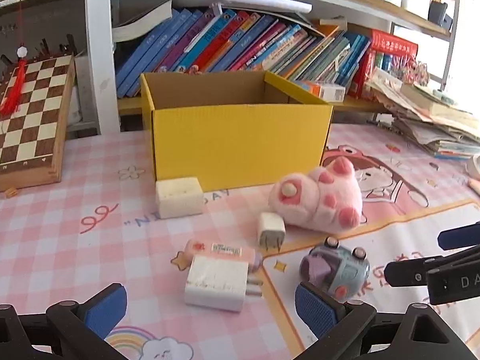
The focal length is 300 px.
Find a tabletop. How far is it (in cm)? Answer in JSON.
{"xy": [53, 227], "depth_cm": 32.2}
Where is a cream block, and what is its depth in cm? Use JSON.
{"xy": [180, 197], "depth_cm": 33.1}
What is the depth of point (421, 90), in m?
0.545
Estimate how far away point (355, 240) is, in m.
0.323
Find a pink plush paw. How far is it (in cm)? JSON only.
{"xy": [320, 197], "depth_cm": 29.4}
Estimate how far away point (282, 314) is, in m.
0.247
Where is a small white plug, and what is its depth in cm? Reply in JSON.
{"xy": [271, 233], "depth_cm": 29.9}
